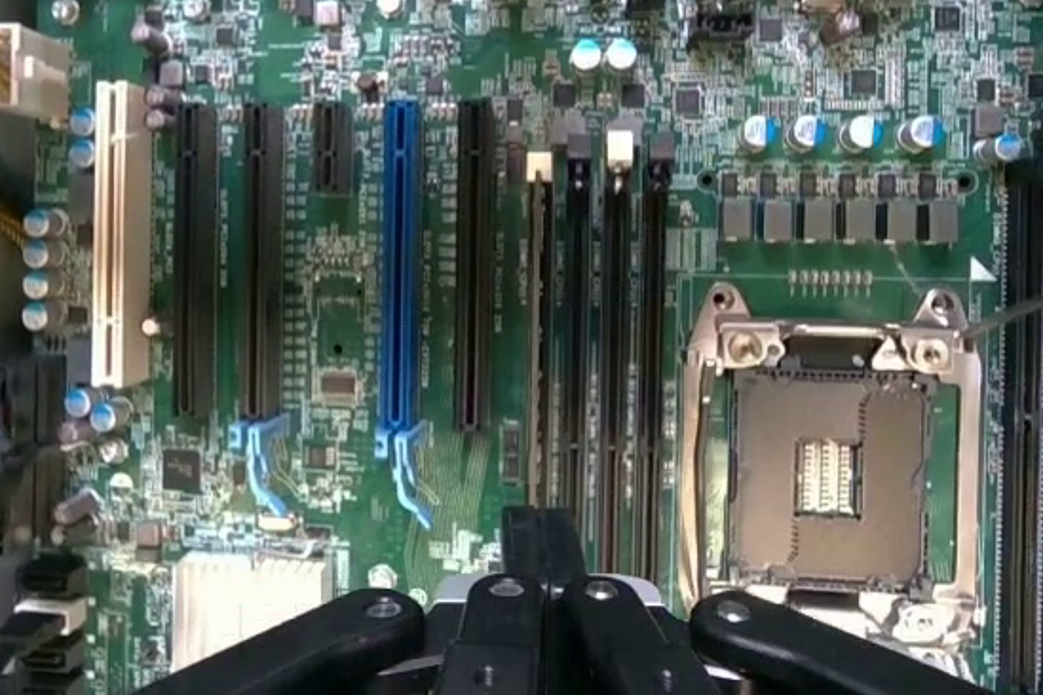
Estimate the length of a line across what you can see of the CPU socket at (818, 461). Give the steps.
Actual size: about 7.9 cm
Endpoints: (678, 458), (980, 466)
Size in the image = sqrt((980 - 678)^2 + (466 - 458)^2) = 302 px
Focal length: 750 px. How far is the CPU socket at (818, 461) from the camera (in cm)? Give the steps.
Distance = focal length * actual size / size in the image = 750 * 7.9 / 302 = 19.6 cm
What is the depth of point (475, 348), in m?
0.203
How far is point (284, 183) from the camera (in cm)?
21.8
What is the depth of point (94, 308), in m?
0.208
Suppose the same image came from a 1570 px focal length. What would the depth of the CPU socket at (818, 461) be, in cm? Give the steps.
Distance = focal length * actual size / size in the image = 1570 * 7.9 / 302 = 41.1 cm
